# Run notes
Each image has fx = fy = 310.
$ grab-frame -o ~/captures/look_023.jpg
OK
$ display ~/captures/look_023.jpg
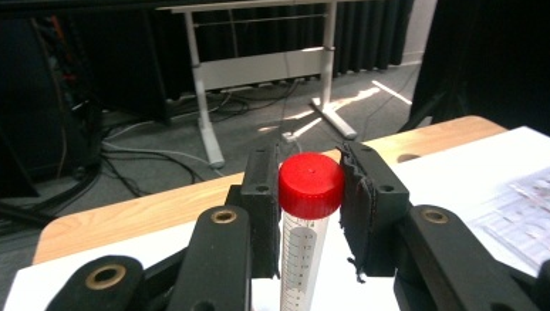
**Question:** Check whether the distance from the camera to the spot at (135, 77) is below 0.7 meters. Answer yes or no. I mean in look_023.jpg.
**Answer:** No

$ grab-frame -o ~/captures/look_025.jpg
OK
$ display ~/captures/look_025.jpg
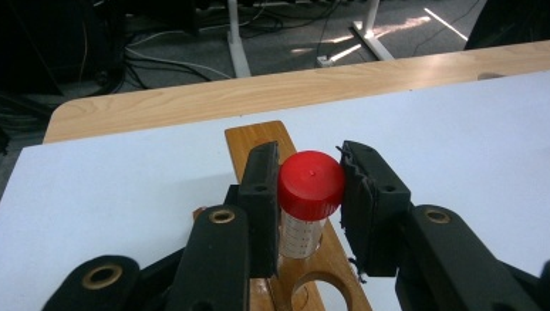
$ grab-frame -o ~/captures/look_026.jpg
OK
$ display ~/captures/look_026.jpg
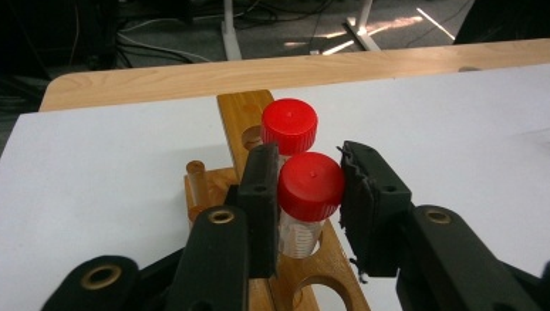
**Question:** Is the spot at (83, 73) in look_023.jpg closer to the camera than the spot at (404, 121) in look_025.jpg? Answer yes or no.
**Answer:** No

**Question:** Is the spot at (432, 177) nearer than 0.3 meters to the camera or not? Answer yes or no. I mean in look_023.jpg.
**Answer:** No

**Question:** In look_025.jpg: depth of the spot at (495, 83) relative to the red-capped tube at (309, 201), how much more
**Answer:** 0.29 meters

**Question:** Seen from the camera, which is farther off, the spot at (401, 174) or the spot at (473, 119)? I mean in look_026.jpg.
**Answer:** The spot at (473, 119)

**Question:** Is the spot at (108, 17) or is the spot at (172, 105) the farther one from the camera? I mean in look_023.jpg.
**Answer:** The spot at (172, 105)

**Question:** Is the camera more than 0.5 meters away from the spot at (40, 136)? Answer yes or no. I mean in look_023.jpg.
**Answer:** Yes

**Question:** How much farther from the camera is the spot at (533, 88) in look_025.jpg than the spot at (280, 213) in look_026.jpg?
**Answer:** 0.27 meters

